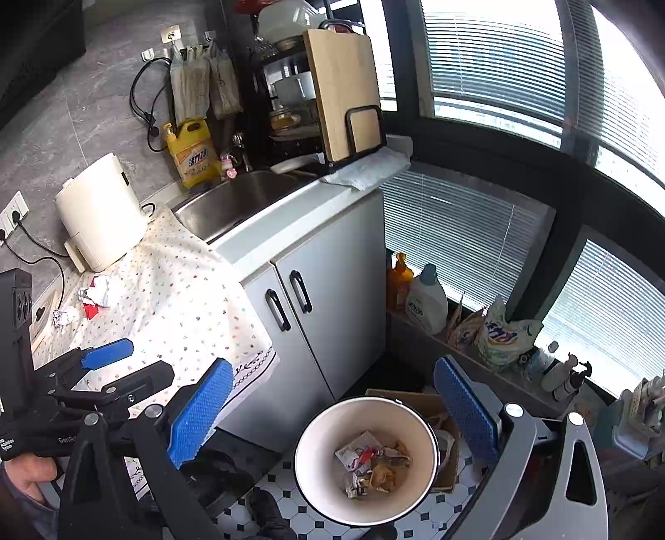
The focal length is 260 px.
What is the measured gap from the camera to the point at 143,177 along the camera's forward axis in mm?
603

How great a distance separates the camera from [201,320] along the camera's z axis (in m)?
0.353

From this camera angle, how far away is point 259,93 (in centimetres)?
61.1

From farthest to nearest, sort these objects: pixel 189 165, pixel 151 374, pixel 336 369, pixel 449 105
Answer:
pixel 336 369 > pixel 189 165 > pixel 449 105 > pixel 151 374

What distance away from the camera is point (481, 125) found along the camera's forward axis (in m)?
0.418

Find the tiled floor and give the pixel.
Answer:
(420, 524)

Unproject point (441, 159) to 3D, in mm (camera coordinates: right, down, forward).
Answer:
(275, -316, 546)

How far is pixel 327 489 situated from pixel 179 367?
37.7 cm

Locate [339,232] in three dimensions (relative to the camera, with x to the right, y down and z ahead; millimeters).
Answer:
(15, -111, 537)

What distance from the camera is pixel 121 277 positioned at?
41.0 centimetres

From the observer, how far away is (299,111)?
0.512 m

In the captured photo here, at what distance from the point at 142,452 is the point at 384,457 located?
595 millimetres

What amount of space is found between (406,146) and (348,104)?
0.659ft

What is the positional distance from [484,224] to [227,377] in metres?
0.694

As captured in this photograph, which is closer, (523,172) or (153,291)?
(153,291)

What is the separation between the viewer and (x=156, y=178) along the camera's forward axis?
2.105ft

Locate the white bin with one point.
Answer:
[316, 432]

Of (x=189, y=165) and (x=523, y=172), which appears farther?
(x=189, y=165)

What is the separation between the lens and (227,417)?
532 millimetres
